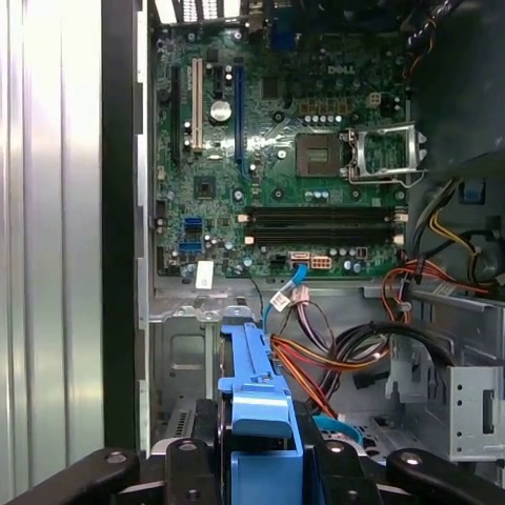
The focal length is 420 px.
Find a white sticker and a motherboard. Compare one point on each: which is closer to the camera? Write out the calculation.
White sticker: pixel (206, 267), depth ≈ 35.1 cm
Motherboard: pixel (260, 120), depth ≈ 40.5 cm
Depths: 35.1 < 40.5
Closer: white sticker
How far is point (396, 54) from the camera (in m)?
0.401
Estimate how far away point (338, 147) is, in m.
0.402
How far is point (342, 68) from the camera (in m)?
0.403
